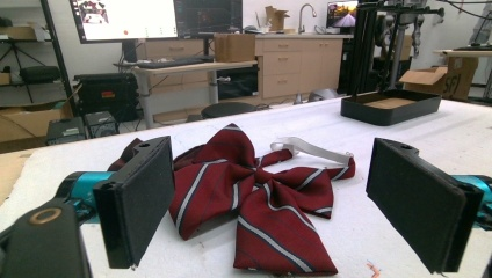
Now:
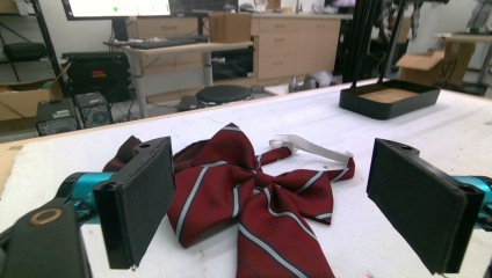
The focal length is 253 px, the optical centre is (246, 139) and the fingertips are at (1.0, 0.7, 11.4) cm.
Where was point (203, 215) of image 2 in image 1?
[203, 208]
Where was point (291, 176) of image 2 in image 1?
[291, 173]
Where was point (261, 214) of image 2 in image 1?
[261, 208]
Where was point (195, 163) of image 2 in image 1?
[196, 161]
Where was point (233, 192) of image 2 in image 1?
[233, 188]
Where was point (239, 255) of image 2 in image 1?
[238, 245]
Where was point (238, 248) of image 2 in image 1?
[237, 239]
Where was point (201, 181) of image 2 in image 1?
[201, 177]
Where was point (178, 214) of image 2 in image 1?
[178, 207]
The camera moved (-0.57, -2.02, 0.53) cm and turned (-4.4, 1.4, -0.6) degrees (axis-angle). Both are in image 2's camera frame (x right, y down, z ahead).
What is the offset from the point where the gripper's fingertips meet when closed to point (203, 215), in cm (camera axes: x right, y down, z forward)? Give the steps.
Same point in image 1: (203, 208)
Lens distortion: small
Corrected for the turn = (203, 208) rotated by (4.4, -1.4, 0.6) degrees = (197, 187)
Disparity in y = 187 - 215 = -28 px
Pixels from centre = 187 - 139 = 48 px
Depth = (focal length * move down - pixels from centre * move ahead) / disparity = (253 * (-2.02) - 48 * 0.53) / (-28) = (-511.06 - 25.44) / (-28) = -536.5 / (-28) = 19.2 cm
Right of the camera = (x - centre x) * depth / focal length = (203 - 246) * 19.2 / 253 = -3.3 cm
Down from the camera = (y - centre y) * depth / focal length = (215 - 139) * 19.2 / 253 = 5.8 cm
From the fingertips = (right, down, depth) - fingertips = (-3.3, 5.8, 19.2) - (1.0, 0.7, 11.4) = (-4.3, 5.1, 7.8) cm
Between the fingers? no
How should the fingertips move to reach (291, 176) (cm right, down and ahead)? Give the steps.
Same point in image 1: (291, 173)
Lens distortion: small
Corrected for the turn = (291, 173) rotated by (4.4, -1.4, 0.6) degrees = (284, 154)
Disparity in y = 154 - 176 = -22 px
Pixels from centre = 154 - 139 = 15 px
Depth = (focal length * move down - pixels from centre * move ahead) / disparity = (253 * (-2.02) - 15 * 0.53) / (-22) = (-511.06 - 7.95) / (-22) = -519.01 / (-22) = 23.6 cm
Right of the camera = (x - centre x) * depth / focal length = (291 - 246) * 23.6 / 253 = 4.2 cm
Down from the camera = (y - centre y) * depth / focal length = (176 - 139) * 23.6 / 253 = 3.5 cm
From the fingertips = (right, down, depth) - fingertips = (4.2, 3.5, 23.6) - (1.0, 0.7, 11.4) = (3.2, 2.8, 12.2) cm
Between the fingers? no
